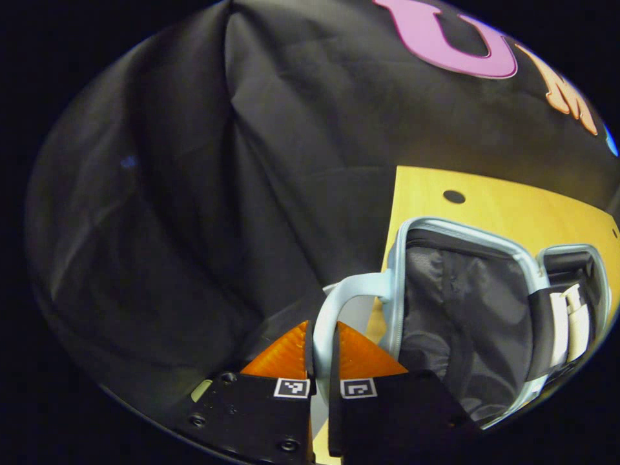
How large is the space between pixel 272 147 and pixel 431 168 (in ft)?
1.38

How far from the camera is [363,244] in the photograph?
0.73 metres

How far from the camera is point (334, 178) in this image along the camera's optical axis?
54.9 cm

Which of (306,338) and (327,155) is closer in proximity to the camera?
(306,338)

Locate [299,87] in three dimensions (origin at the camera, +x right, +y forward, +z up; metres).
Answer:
(-0.033, 0.371, 0.385)

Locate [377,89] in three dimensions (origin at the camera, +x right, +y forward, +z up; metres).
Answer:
(0.139, 0.333, 0.360)

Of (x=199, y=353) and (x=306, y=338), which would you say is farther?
(x=199, y=353)

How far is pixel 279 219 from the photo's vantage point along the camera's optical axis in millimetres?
622

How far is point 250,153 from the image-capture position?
48.7cm

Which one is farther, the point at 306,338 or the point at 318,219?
the point at 318,219

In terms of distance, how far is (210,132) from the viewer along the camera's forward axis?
15.03 inches

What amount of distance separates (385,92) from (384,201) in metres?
0.35

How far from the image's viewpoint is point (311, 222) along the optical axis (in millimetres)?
676

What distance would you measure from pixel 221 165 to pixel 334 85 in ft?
1.11

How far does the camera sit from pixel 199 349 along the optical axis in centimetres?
45.0

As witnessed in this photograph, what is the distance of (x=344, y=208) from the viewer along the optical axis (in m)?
0.62

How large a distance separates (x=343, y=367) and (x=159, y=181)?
0.45 m

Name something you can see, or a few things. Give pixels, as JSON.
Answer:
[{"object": "bottles", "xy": [572, 316]}]
